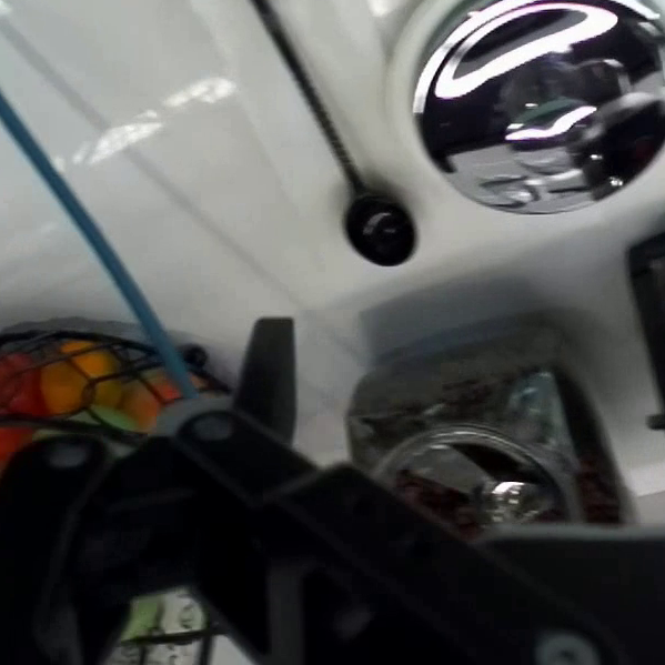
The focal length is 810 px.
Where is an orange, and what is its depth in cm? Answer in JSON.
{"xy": [88, 369], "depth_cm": 50.8}
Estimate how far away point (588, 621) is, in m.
0.073
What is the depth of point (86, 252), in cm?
51.0
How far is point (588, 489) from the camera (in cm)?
41.9
